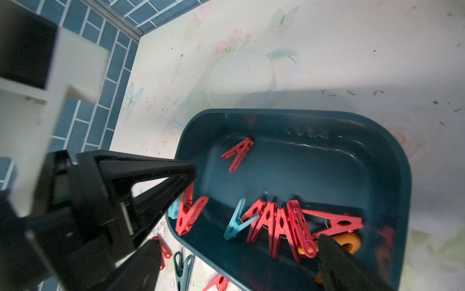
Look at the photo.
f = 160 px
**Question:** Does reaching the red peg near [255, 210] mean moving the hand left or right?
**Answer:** Right.

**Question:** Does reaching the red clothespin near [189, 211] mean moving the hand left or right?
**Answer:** Left.

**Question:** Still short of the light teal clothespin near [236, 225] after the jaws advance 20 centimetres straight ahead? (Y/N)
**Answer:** N.

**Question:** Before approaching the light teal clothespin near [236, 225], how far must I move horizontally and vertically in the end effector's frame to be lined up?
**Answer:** Right 0.1 centimetres, down 9.4 centimetres.

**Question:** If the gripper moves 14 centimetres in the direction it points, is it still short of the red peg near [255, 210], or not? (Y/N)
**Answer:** N.

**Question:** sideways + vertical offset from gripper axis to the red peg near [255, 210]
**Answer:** Right 2.7 centimetres, down 7.6 centimetres.

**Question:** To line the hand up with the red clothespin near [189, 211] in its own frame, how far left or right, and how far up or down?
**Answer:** Left 5.8 centimetres, down 6.7 centimetres.

